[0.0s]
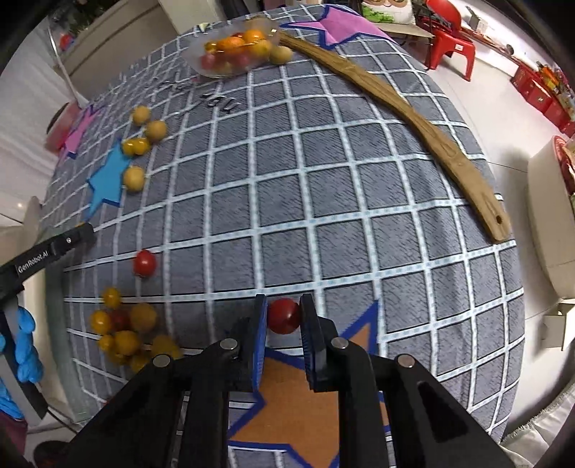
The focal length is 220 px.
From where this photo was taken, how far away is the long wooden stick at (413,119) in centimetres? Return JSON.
{"result_cm": 14.8}
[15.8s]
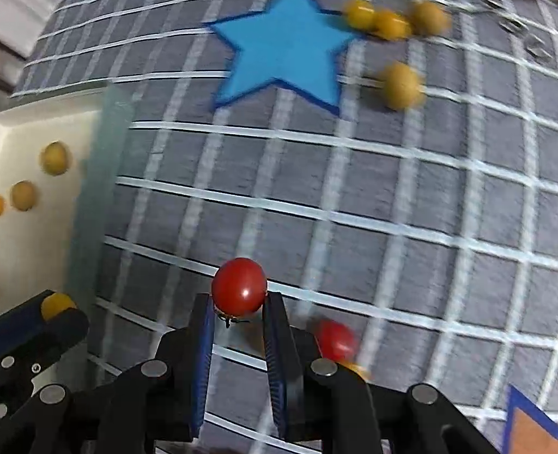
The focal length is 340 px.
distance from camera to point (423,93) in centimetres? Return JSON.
{"result_cm": 17.7}
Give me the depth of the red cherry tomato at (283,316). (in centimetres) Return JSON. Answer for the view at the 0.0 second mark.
{"result_cm": 10.9}
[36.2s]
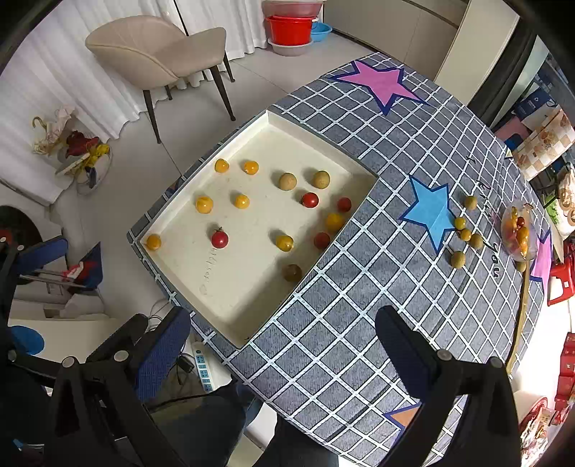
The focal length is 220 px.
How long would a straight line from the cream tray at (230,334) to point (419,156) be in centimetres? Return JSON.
{"result_cm": 42.0}
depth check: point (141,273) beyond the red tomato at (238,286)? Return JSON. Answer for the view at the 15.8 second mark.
{"result": true}
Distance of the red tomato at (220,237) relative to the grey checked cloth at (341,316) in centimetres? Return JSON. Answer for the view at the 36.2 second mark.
{"result_cm": 18.8}
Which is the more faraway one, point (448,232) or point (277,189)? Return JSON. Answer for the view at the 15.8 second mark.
{"result": "point (277,189)"}
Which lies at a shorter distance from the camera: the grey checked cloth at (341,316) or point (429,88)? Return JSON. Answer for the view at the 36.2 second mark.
{"result": "grey checked cloth at (341,316)"}
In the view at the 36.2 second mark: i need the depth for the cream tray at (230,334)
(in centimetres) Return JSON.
{"result_cm": 26.4}
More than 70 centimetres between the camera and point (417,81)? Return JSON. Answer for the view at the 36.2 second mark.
{"result": false}
